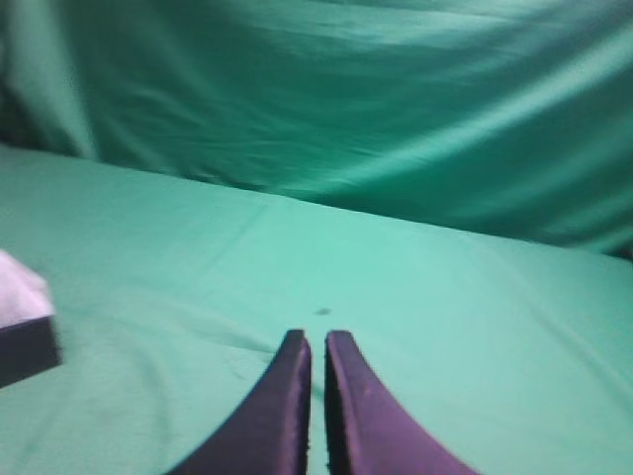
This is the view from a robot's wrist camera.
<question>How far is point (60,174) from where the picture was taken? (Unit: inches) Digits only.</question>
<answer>32.6</answer>
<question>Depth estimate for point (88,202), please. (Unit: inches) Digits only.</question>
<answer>29.2</answer>
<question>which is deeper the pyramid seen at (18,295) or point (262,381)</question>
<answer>pyramid seen at (18,295)</answer>
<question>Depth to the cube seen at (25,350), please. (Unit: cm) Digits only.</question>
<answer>41.6</answer>
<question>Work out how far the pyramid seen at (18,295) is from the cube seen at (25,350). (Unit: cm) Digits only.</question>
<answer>4.8</answer>
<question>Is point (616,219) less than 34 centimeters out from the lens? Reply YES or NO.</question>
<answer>NO</answer>
